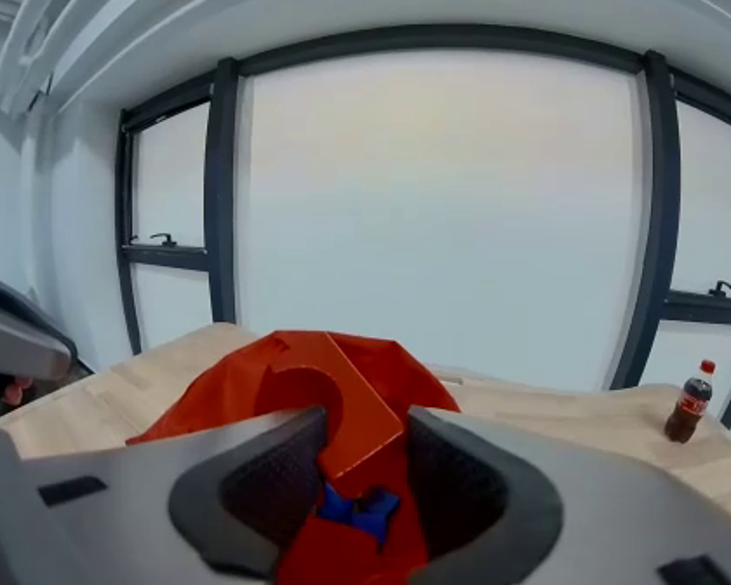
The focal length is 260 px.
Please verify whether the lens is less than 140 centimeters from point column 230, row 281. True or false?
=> True
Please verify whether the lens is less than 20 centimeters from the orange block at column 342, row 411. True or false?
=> True
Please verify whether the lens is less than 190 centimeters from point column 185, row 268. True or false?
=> True
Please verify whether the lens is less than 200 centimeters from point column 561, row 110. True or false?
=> True
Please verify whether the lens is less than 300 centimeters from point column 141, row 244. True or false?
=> True
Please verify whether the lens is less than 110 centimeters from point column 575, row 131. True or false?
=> True
